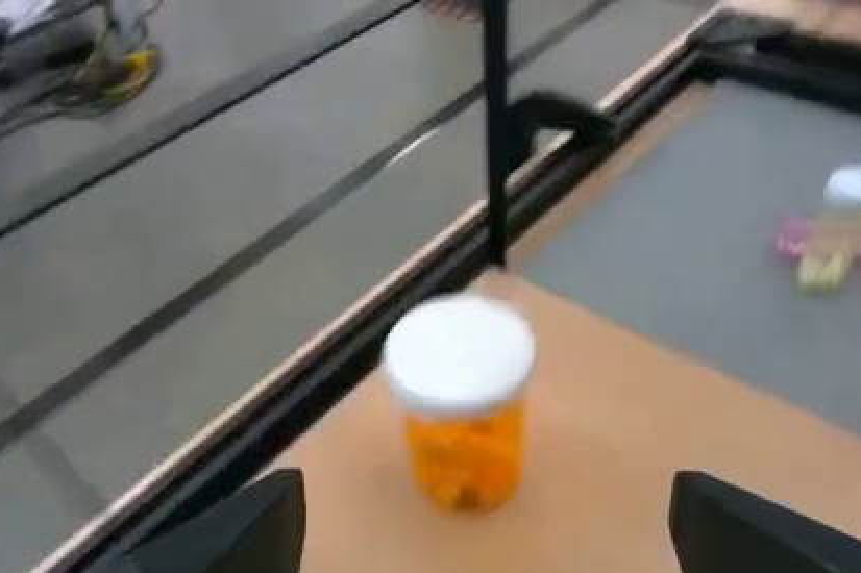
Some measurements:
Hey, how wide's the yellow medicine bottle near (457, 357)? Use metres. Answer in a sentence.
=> A grasp on the yellow medicine bottle near (457, 357) requires a jaw opening of about 0.037 metres.
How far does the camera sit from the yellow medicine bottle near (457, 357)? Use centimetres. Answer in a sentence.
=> The yellow medicine bottle near (457, 357) is at a depth of 20.1 centimetres.
